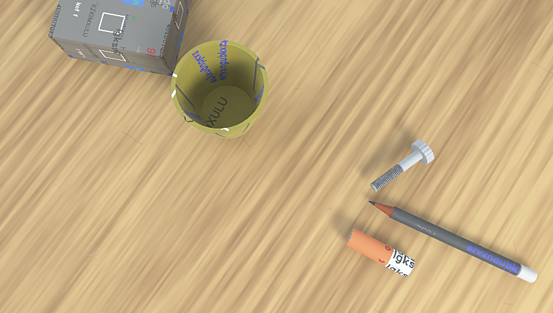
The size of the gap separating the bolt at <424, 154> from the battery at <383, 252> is 3.2 cm.
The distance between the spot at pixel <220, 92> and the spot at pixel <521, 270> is 26.4 cm.
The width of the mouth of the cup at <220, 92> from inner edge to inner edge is 6.0 cm.
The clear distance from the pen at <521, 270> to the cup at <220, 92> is 10.6 cm.
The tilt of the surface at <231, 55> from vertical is 9°.
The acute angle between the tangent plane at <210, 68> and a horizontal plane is 80°.
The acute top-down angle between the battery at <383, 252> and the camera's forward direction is 62°.
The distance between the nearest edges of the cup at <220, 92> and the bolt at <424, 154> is 9.9 cm.
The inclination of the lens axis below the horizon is 78°.
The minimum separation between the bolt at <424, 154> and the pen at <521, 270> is 0.8 cm.
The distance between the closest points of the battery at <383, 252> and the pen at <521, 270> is 2.0 cm.
